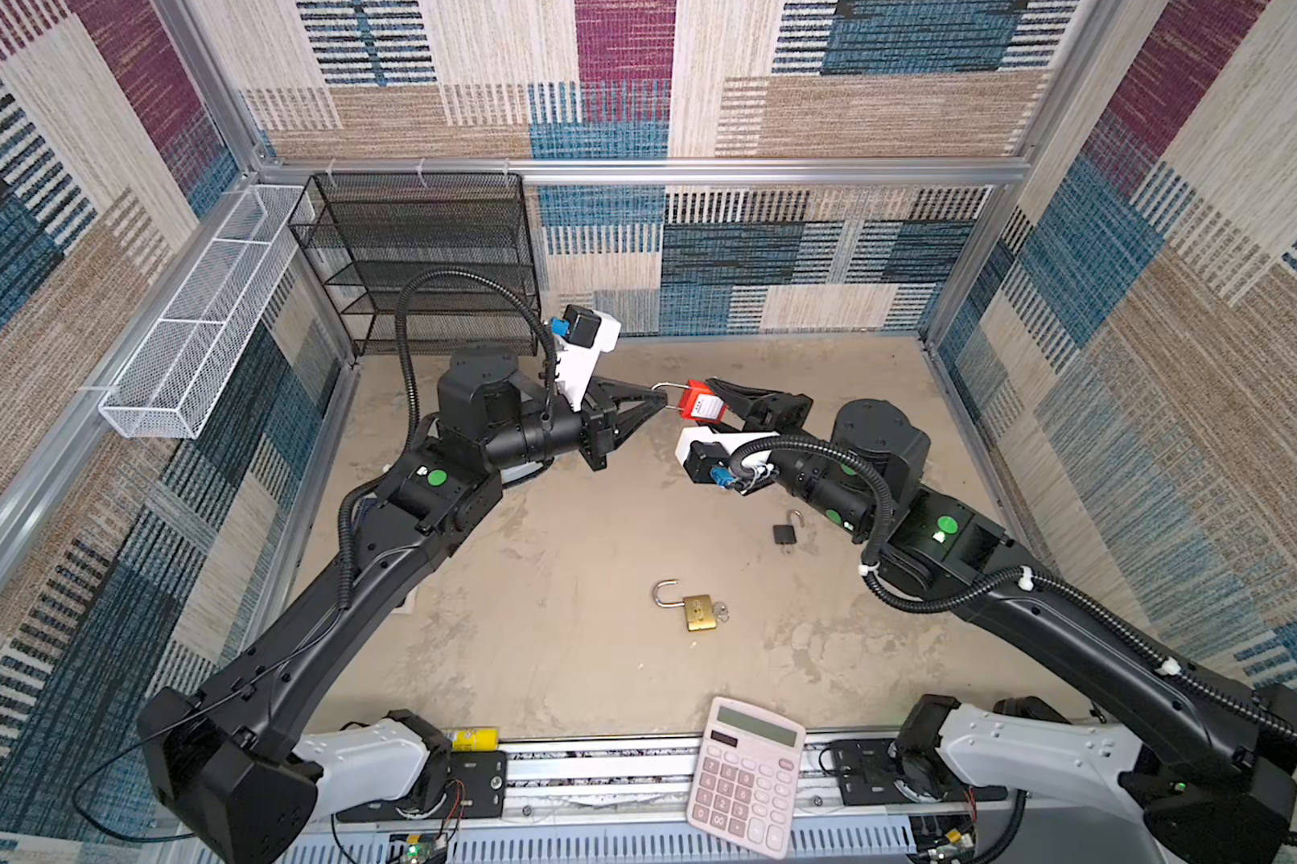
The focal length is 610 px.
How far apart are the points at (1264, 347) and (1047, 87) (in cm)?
49.6
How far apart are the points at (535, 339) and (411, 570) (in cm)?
21.8
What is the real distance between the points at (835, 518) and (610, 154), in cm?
69.4
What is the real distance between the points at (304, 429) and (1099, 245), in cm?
128.9
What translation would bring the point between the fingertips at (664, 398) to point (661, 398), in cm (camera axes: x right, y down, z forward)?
-0.3, 0.0, -0.6
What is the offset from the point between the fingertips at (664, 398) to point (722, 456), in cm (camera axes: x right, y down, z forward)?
5.6, 5.7, -3.4
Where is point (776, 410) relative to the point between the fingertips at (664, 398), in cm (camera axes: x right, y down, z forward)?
9.6, 1.1, -8.1
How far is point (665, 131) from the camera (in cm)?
94.7
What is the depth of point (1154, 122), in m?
0.757
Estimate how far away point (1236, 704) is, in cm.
40.7
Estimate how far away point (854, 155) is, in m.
0.990
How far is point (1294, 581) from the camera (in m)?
0.606
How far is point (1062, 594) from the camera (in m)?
0.452
